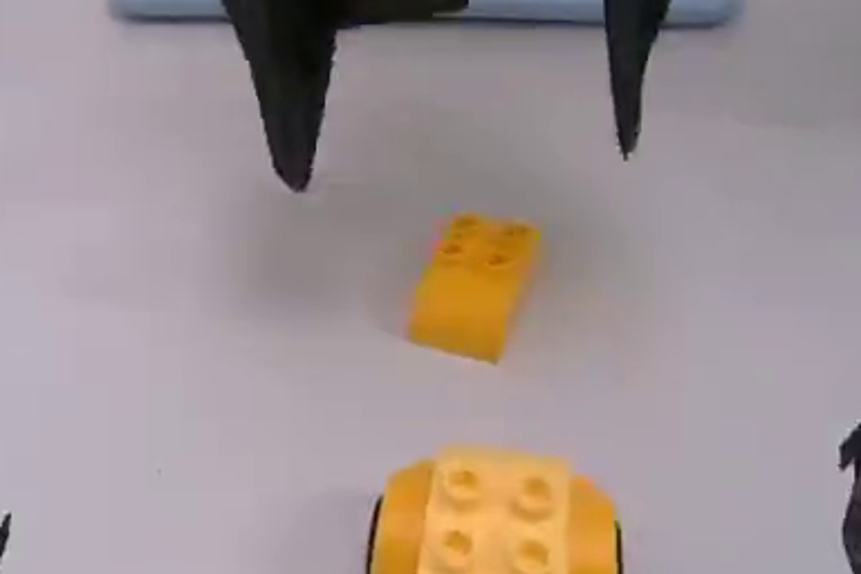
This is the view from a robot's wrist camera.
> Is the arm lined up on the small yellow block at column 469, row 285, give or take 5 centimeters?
no
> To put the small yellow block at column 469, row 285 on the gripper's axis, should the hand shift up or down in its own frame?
down
